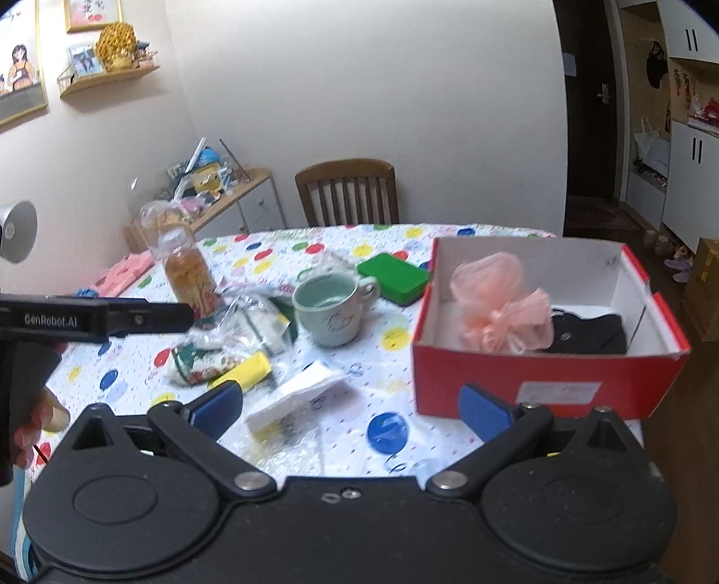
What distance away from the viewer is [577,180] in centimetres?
226.6

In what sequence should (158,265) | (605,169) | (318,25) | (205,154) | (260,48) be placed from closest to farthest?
(158,265) → (318,25) → (260,48) → (205,154) → (605,169)

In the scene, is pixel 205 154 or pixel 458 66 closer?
pixel 458 66

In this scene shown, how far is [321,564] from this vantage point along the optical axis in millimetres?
40

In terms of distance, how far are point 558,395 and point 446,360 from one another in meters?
0.113

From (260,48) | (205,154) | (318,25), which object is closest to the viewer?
(318,25)

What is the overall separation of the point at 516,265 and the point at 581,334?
121 mm

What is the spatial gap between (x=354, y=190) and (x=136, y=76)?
3.469 feet

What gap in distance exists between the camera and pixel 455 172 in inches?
46.93

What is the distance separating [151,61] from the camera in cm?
84.7

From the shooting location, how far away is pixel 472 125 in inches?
41.80

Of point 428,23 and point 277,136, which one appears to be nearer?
point 428,23

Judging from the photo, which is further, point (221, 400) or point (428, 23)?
point (428, 23)

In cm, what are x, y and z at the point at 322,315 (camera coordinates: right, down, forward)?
(-3.6, 1.1, 39.5)

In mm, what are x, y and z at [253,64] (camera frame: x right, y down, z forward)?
(-409, -990, 1067)

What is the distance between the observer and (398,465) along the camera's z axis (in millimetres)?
288

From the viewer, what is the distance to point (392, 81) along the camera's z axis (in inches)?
40.57

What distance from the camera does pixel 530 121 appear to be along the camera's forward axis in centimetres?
98.1

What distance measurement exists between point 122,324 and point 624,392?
38.5 centimetres

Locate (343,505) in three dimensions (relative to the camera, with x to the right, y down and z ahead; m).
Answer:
(-0.002, 0.037, 0.054)

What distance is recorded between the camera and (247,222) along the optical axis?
3.971 feet

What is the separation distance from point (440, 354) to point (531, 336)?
14.6 cm

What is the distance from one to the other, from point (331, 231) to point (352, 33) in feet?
2.818
